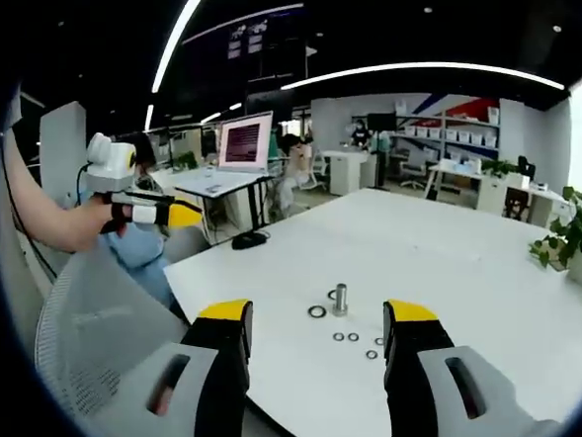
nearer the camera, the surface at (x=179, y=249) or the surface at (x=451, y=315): the surface at (x=451, y=315)
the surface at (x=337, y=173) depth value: 140.6 inches
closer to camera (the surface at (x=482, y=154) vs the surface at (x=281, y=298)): the surface at (x=281, y=298)
